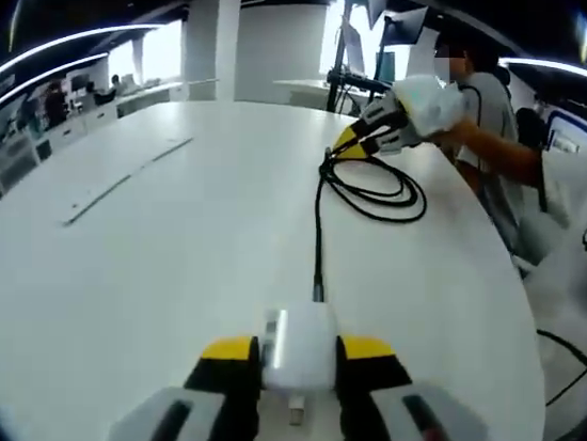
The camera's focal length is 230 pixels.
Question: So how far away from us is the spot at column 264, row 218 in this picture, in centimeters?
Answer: 21.9

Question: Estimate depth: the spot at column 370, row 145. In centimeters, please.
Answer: 28.7

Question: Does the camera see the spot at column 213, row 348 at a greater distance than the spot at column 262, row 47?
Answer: No.

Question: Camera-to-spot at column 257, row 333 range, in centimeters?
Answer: 12.9

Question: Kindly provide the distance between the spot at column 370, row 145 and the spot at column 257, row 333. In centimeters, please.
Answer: 26.9

